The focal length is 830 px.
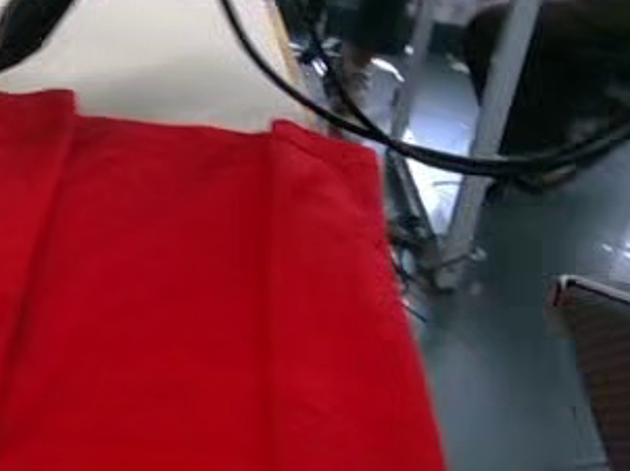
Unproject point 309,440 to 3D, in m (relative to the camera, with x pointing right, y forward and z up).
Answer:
(-0.002, 0.248, -0.061)

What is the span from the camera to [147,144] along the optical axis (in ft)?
1.326

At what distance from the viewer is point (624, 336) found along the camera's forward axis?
0.311 ft

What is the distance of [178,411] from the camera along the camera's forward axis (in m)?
0.249

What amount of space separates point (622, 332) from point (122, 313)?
0.710 ft

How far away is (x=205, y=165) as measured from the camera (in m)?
0.393

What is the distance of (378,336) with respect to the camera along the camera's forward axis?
29.8cm

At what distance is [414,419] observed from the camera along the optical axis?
26.4 centimetres

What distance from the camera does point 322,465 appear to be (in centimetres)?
24.0

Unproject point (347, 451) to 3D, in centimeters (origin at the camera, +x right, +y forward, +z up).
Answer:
(0.9, 24.7, -6.4)

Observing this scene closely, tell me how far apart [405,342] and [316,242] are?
6.8 cm

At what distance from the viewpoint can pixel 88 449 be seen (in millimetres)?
229

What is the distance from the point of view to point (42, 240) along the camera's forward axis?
1.050 feet

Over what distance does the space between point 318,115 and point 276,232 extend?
136mm

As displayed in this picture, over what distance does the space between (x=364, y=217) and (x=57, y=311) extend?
0.147 meters

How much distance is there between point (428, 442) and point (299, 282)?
0.088 metres

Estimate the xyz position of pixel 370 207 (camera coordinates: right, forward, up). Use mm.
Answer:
(24, 379, 13)
